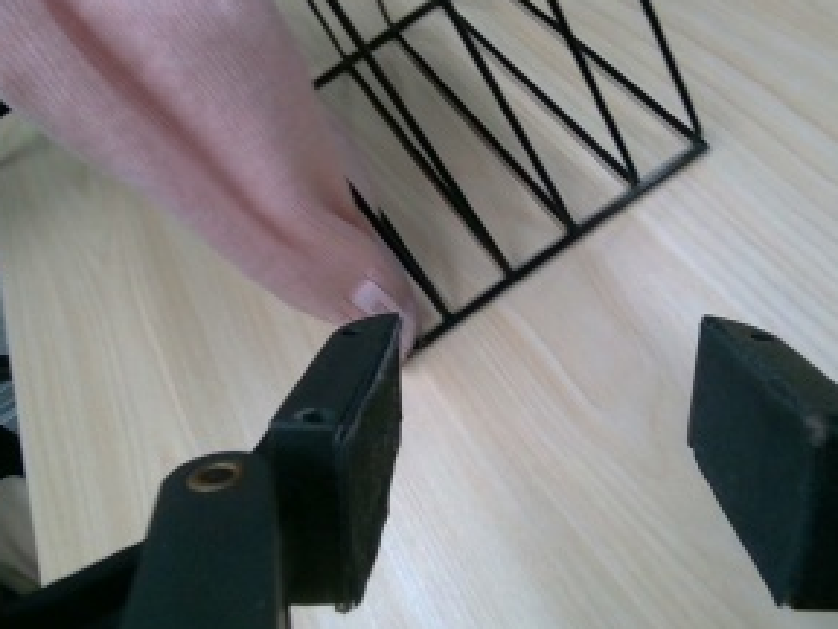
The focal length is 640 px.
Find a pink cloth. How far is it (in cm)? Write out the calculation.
Pixel: (141, 56)
Endpoints: (143, 190), (273, 7)
Span in pixels = sqrt((273 - 143)^2 + (190 - 7)^2) = 224 px
Actual span: about 6.1 cm
Distance from the camera = focal length * actual span / span in pixels = 640 * 6.1 / 224 = 17.4 cm
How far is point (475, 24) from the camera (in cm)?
34.1
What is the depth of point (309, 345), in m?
0.28
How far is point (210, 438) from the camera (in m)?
0.27
